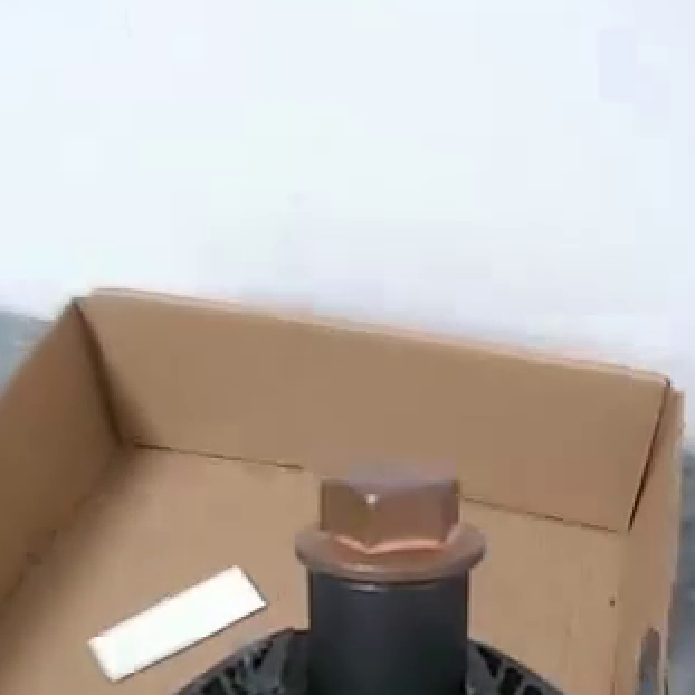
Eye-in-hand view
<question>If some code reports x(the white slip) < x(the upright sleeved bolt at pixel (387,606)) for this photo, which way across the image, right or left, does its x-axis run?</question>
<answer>right</answer>
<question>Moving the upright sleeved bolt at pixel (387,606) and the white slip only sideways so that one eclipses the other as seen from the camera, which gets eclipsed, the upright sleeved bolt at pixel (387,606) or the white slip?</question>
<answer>the white slip</answer>
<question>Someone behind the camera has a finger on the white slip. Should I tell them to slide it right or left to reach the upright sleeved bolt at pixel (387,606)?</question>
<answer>right</answer>
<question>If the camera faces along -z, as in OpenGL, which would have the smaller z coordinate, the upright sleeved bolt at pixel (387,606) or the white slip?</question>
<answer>the white slip</answer>
